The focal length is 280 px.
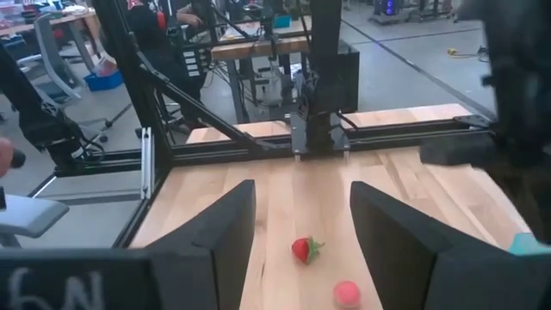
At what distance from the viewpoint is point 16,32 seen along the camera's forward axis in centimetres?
322.4

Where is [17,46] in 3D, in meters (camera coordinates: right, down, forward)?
(-2.982, -1.260, 3.191)

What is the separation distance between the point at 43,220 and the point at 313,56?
1.975 ft

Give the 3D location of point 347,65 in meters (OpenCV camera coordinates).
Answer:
(0.593, -0.752, 2.338)

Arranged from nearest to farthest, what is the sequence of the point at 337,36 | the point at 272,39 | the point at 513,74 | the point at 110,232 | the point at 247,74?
1. the point at 513,74
2. the point at 337,36
3. the point at 110,232
4. the point at 272,39
5. the point at 247,74

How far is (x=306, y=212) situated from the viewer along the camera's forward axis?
488mm

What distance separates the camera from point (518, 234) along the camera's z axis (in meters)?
0.323

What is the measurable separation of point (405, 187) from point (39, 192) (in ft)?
8.231

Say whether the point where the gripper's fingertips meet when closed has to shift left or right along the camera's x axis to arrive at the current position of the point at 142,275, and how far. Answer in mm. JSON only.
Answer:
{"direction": "left", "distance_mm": 29}

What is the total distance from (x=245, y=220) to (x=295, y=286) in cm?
31.8

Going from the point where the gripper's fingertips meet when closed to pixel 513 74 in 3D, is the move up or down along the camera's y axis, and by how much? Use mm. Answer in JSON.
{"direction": "up", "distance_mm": 82}

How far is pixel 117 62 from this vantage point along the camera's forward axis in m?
0.523

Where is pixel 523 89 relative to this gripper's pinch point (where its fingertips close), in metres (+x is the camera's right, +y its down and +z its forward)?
(0.178, -0.069, 0.102)

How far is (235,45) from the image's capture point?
1.826 metres

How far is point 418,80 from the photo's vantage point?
332.3 centimetres

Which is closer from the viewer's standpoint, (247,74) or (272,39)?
(272,39)

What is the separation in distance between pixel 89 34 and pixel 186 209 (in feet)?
16.517

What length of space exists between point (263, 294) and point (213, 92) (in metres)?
3.226

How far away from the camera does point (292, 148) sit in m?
0.626

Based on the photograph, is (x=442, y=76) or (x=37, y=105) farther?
(x=442, y=76)

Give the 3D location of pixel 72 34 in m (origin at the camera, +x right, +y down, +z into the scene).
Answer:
(-2.825, -1.684, 3.829)

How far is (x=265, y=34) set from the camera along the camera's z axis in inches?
74.70

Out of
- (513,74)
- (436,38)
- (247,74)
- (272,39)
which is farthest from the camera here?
(436,38)

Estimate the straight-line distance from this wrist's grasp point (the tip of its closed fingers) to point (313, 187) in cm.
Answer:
43.9

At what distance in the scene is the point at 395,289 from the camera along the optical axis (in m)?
0.075

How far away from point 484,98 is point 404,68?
48.68 inches

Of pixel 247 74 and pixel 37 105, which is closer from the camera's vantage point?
pixel 37 105
